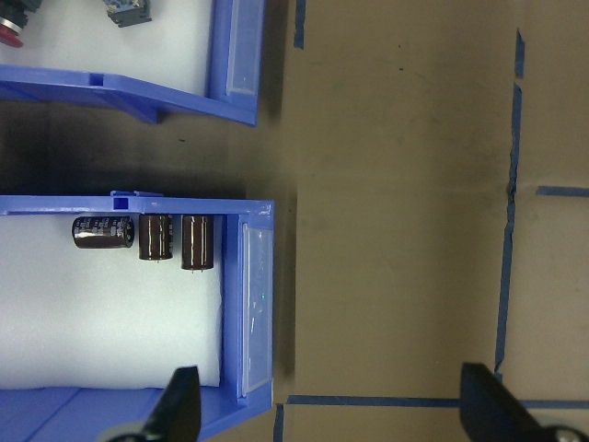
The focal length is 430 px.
Query: Say how far pixel <54, 323> is from pixel <403, 382>. Measure in cm.
Result: 36.1 centimeters
Query: Is it the case that pixel <403, 382> is closer to the camera than pixel <215, 85>? True or false?
Result: false
Query: What distance separates pixel <335, 292> from the camera in cm?
Result: 45.1 centimeters
